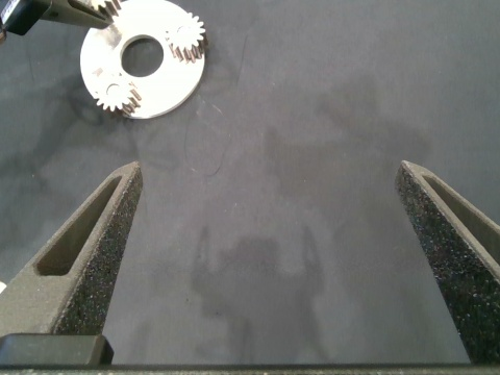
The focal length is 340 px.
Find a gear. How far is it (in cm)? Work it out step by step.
Location: (185, 38)
Edges: (173, 53), (203, 28)
Size in the image = √((203 − 173)² + (53 − 28)²) = 39 px
Actual size ≈ 4.2 cm
Distance from the camera = focal length × actual size / size in the image = 340 × 4.2 / 39 = 36.6 cm
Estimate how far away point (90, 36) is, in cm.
37.3
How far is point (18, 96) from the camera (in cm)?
37.9
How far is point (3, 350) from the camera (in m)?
0.06
